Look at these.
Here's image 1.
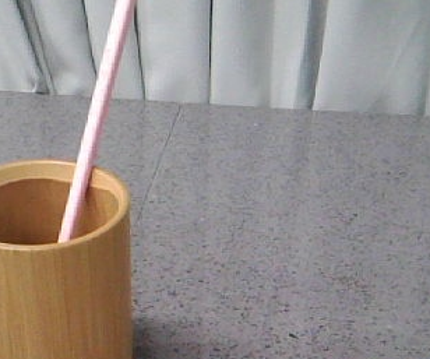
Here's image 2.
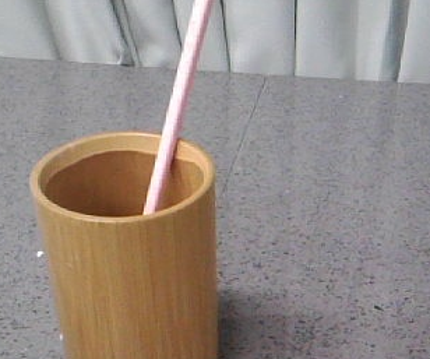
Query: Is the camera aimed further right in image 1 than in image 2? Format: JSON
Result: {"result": "yes"}
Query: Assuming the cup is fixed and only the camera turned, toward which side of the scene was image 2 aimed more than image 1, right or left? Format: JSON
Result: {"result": "left"}
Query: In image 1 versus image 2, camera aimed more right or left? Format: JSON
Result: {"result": "right"}
